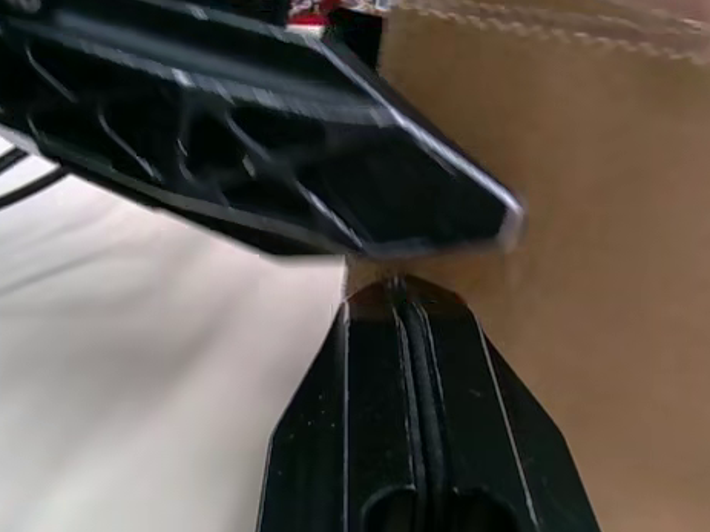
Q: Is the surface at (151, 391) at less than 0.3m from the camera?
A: yes
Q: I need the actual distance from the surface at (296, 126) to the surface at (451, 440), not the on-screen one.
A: approximately 0.04m
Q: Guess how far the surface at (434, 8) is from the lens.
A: approximately 0.08m
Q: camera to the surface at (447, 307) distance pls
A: approximately 0.08m
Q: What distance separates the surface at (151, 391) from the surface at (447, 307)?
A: approximately 0.16m
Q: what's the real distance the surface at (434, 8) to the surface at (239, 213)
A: approximately 0.04m
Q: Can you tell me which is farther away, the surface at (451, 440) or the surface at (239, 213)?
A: the surface at (239, 213)
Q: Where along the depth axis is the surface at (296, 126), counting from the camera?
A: approximately 0.08m
